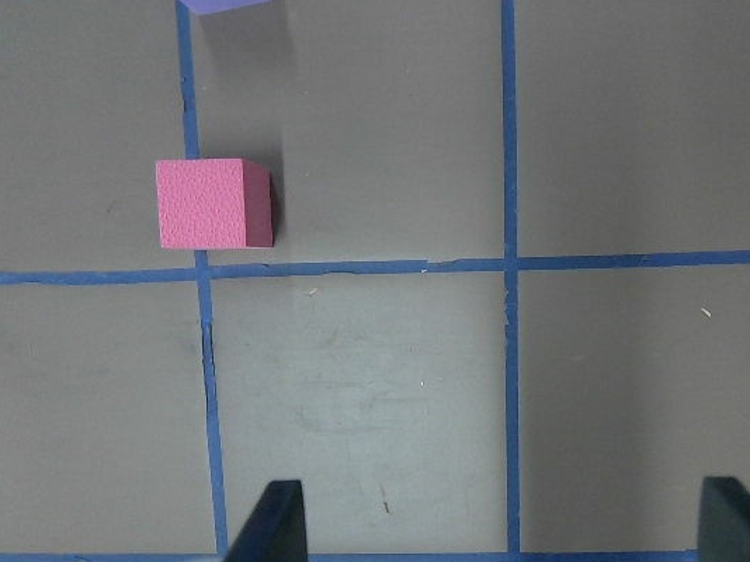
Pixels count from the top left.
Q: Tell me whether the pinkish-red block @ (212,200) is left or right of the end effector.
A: left
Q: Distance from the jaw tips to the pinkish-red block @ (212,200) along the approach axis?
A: 0.300 meters
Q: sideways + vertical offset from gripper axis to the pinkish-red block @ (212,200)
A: 0.181 meters to the left, 0.066 meters up
